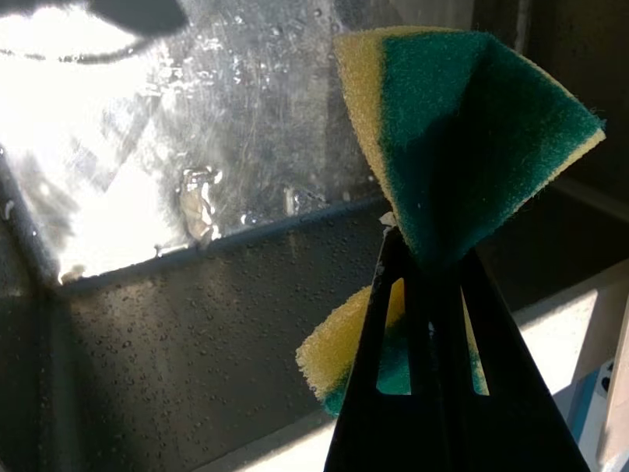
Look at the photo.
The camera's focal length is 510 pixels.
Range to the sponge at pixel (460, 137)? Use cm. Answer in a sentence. From the viewpoint of this photo, the sponge at pixel (460, 137) is 9.6 cm away.
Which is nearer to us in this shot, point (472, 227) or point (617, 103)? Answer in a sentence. Of point (472, 227) and point (617, 103), the camera is closer to point (472, 227).
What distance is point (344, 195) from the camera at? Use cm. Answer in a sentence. From the lens, point (344, 195) is about 48.8 cm away.
